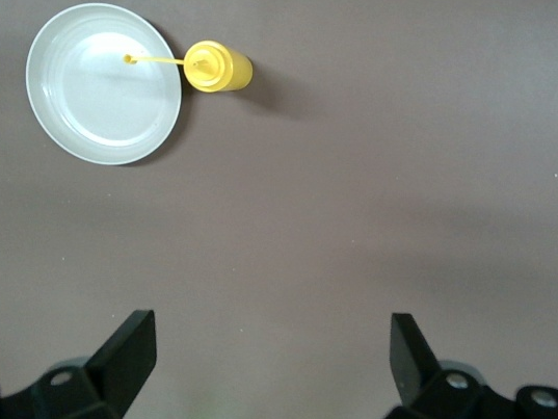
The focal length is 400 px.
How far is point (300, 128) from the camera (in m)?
0.53
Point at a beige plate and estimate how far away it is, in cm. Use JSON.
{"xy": [103, 86], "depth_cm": 52.0}
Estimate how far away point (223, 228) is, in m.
0.56
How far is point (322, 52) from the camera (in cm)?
50.7
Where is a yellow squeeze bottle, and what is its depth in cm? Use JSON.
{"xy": [218, 69], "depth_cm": 36.9}
